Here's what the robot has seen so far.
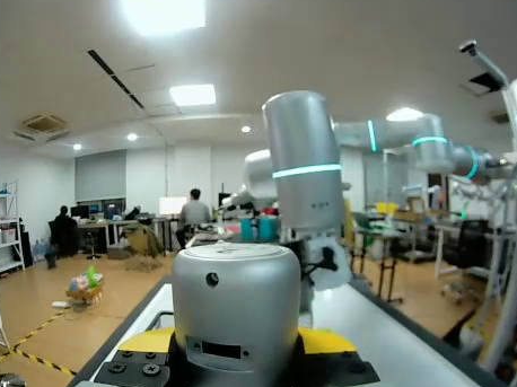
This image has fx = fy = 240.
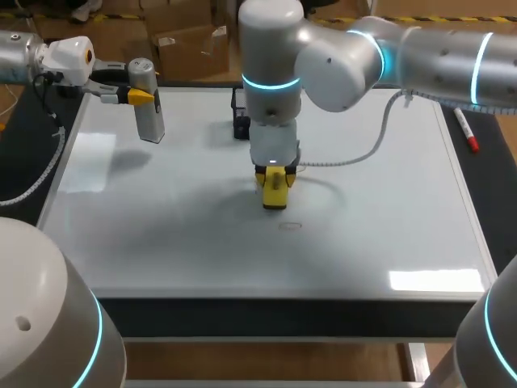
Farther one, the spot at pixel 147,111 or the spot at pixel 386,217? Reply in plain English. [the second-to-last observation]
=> The spot at pixel 386,217, by depth.
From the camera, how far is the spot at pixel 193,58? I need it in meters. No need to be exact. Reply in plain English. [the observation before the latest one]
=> I'd estimate 2.3 m.
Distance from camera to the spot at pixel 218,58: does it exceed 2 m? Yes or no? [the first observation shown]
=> yes
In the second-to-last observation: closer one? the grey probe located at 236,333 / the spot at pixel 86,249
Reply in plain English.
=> It looks like the grey probe located at 236,333 is nearer.
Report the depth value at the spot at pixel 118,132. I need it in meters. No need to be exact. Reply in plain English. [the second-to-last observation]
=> I'd estimate 4.0 m.
